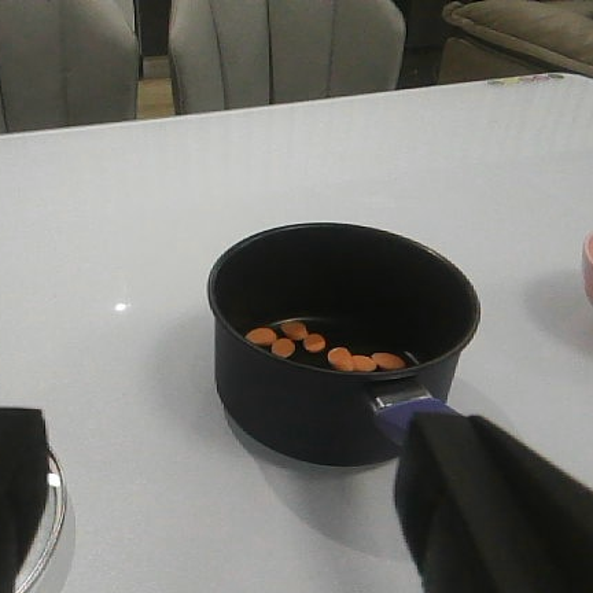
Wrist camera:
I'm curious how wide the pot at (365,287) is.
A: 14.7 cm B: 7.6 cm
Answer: A
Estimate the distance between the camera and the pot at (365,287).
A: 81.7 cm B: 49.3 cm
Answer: B
